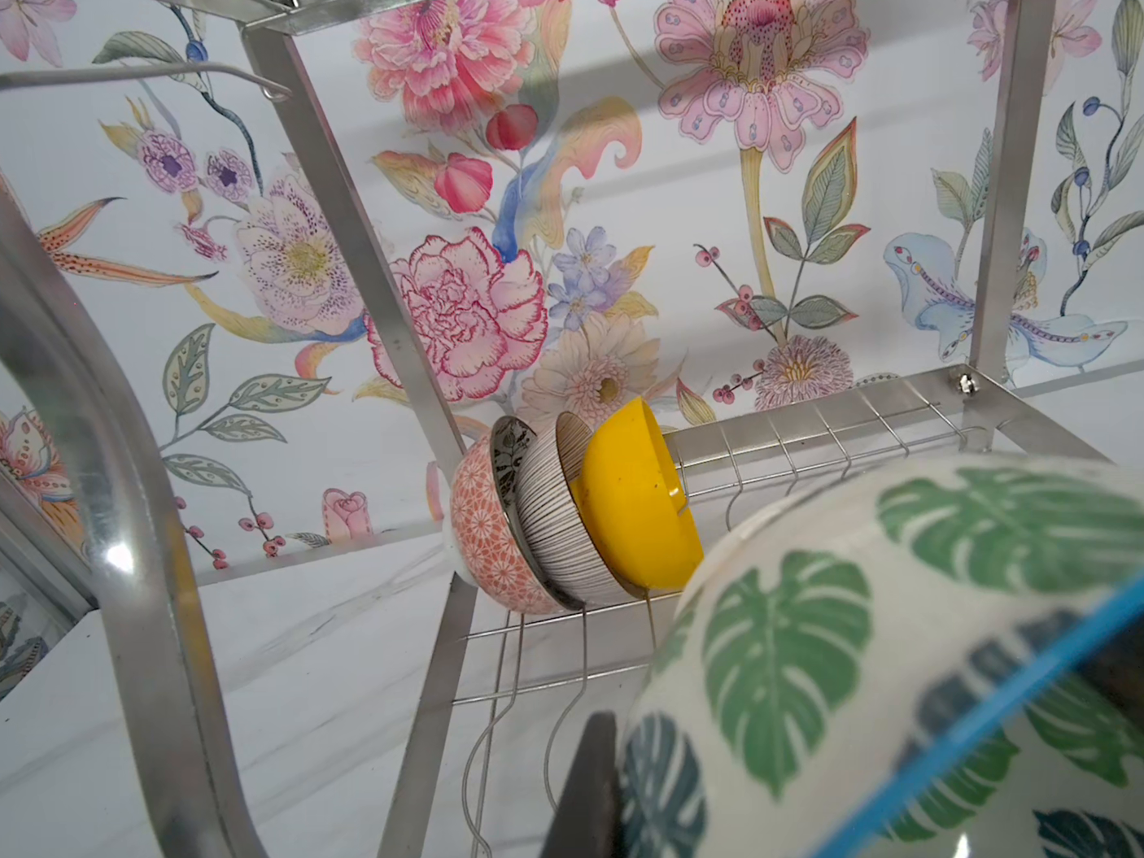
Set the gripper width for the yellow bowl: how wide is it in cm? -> 5.3 cm
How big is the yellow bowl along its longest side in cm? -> 8.9 cm
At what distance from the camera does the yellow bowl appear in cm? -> 27.6 cm
